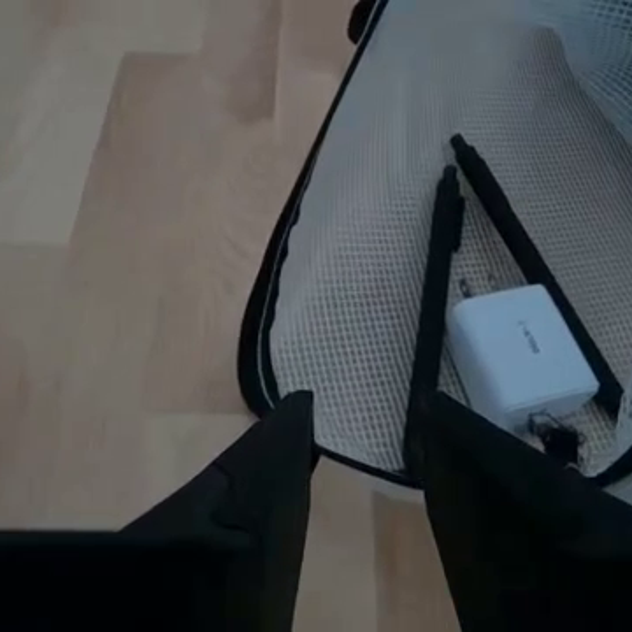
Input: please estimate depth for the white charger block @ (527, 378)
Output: 0.202 m
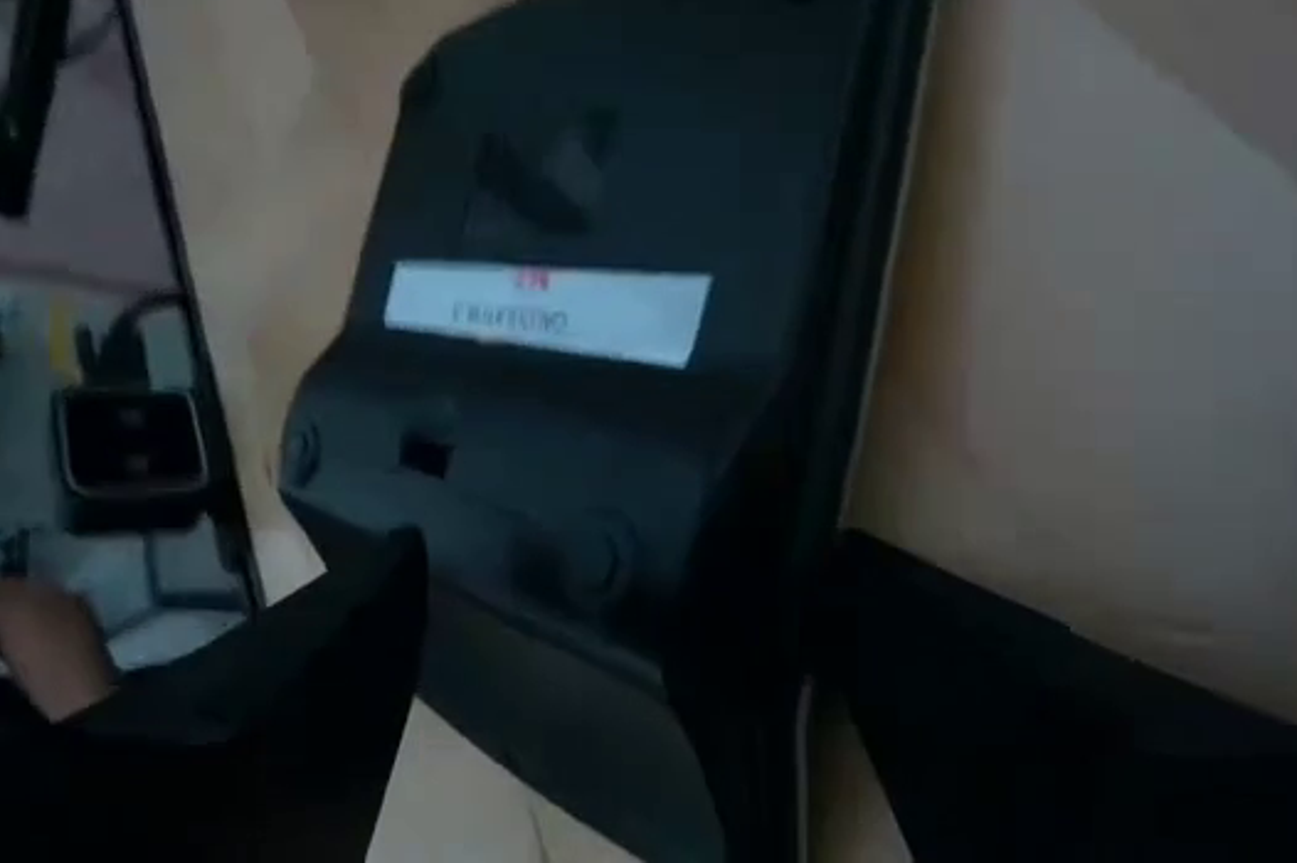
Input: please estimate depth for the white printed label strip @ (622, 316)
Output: 0.107 m
